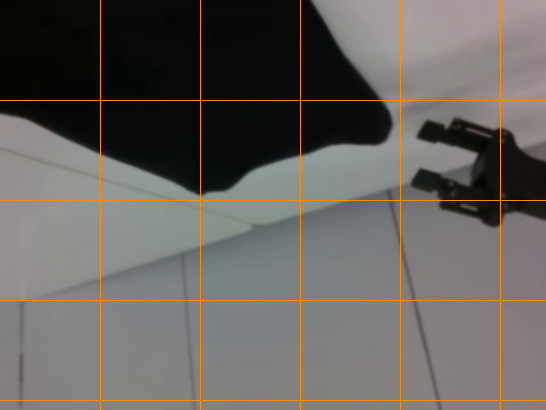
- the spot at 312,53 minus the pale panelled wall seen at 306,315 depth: -438 mm.
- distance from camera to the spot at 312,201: 763 mm.
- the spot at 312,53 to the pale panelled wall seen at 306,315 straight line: 526 mm.
